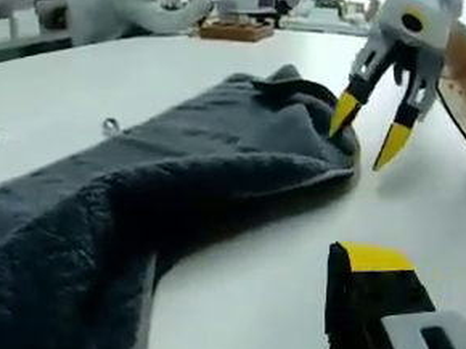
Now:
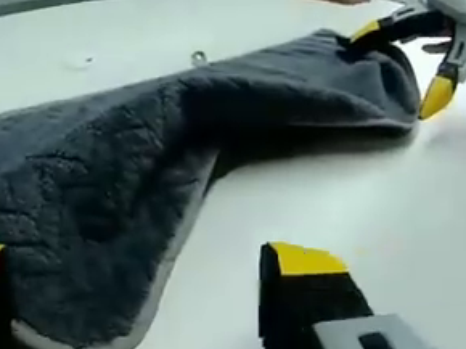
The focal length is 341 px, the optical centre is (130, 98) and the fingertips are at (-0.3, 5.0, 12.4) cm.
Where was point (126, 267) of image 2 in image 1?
out of view
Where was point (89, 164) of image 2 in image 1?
[13, 304]
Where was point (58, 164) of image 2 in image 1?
out of view
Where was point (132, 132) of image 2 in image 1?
[58, 256]
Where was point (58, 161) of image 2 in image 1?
out of view
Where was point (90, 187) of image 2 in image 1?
[21, 332]
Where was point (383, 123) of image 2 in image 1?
[327, 175]
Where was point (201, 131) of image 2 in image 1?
[137, 231]
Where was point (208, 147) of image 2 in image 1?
[148, 251]
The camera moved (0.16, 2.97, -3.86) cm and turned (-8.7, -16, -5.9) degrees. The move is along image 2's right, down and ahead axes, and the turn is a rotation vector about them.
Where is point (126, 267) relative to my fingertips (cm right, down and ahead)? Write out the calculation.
Same point in image 1: out of view, so can't triangulate
Estimated depth ≈ 16.0 cm
Right of the camera ≈ -0.2 cm
Down from the camera ≈ 8.7 cm
Offset = (right, down, depth) − fingertips = (-0.2, 8.7, 16.0) − (-0.3, 5.0, 12.4) = (0.1, 3.7, 3.6) cm
Between the fingers? no
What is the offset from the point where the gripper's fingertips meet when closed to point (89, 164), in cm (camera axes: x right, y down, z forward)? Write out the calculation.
Same point in image 1: (13, 304)
Lens distortion: too large to triangulate
Estimated depth ≈ 18.4 cm
Right of the camera = (x − centre x) × depth / focal length = (89 − 130) × 18.4 / 341 = -2.2 cm
Down from the camera = (y − centre y) × depth / focal length = (164 − 98) × 18.4 / 341 = 3.6 cm
Offset = (right, down, depth) − fingertips = (-2.2, 3.6, 18.4) − (-0.3, 5.0, 12.4) = (-1.9, -1.4, 6.0) cm
Between the fingers? no
